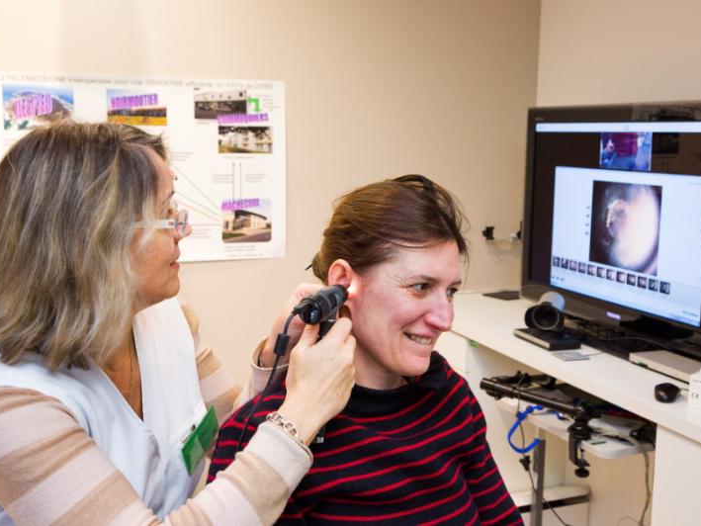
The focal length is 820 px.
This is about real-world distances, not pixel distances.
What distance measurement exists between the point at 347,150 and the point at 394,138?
0.20 meters

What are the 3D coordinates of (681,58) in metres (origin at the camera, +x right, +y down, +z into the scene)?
(1.04, -0.64, 2.55)

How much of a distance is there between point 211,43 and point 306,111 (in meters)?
0.40

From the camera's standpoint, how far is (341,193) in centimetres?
304

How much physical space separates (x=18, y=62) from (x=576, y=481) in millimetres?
2476

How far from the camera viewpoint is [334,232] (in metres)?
1.52

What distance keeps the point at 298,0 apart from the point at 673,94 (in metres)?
1.30

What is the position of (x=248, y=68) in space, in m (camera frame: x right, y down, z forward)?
(-0.35, -0.67, 2.84)

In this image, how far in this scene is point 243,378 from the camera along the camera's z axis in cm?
299

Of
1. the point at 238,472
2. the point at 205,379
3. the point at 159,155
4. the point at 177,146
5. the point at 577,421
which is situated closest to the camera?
the point at 238,472

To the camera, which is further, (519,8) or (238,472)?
(519,8)

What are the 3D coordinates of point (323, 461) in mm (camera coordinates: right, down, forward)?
(-45, 334, 1385)

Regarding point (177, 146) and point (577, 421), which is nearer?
point (577, 421)

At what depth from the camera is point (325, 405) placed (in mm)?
1328

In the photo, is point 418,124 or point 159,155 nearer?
point 159,155

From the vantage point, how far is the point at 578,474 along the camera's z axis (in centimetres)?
231

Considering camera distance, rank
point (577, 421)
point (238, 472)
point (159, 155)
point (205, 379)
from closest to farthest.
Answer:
point (238, 472), point (159, 155), point (205, 379), point (577, 421)

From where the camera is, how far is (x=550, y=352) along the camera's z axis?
7.97 feet

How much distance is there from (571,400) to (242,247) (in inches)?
49.4

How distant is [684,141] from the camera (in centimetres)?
218

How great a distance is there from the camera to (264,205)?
115 inches

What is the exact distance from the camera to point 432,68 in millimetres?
3094

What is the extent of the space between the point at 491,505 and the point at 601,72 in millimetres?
1861
